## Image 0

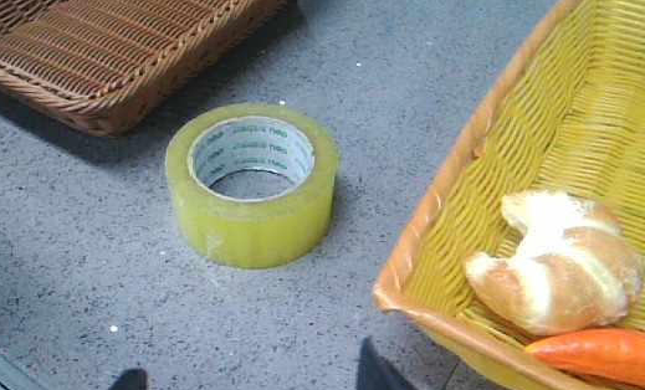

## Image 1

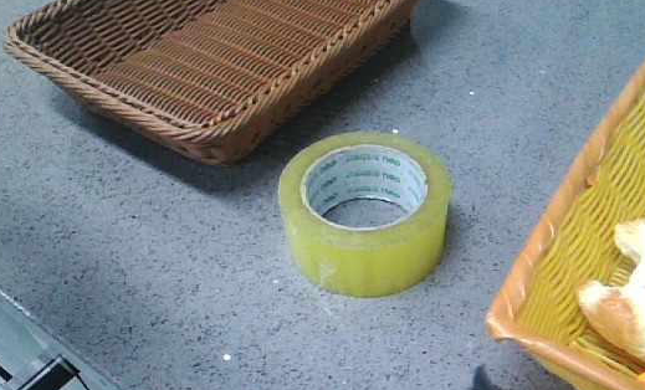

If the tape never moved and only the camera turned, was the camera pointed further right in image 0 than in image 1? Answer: Yes.
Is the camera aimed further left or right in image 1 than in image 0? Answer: Left.
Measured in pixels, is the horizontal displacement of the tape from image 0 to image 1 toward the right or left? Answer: Right.
